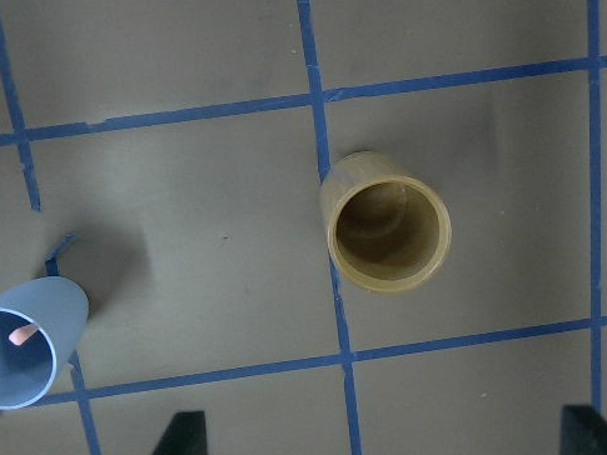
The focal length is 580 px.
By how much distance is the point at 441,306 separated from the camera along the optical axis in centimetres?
52.6

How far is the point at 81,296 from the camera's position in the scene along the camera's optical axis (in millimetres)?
508

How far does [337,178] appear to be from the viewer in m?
0.454

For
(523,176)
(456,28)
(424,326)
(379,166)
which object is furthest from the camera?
(424,326)

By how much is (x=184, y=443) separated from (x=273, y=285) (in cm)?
38.7

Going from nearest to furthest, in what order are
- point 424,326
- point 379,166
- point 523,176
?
point 379,166 < point 523,176 < point 424,326

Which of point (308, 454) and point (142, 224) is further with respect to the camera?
point (308, 454)

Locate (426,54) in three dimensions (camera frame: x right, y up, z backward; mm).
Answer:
(100, 142, -469)

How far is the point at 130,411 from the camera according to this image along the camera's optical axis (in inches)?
21.65

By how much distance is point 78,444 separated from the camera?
0.558m

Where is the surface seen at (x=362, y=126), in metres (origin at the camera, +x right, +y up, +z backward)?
(0.049, 0.084, -0.484)

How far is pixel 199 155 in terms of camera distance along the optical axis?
1.605 ft

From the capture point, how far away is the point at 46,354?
0.493m

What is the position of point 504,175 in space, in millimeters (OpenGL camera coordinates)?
(175, 45, -495)

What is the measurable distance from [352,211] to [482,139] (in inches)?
5.01

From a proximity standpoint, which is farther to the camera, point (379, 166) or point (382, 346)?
point (382, 346)

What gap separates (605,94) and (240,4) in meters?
0.312

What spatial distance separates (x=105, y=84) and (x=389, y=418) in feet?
1.280

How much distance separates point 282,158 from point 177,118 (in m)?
0.091

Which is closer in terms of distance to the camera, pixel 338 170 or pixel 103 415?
pixel 338 170

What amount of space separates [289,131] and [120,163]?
0.142m

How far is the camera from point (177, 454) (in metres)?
0.127

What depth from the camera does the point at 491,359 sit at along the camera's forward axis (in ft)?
1.771
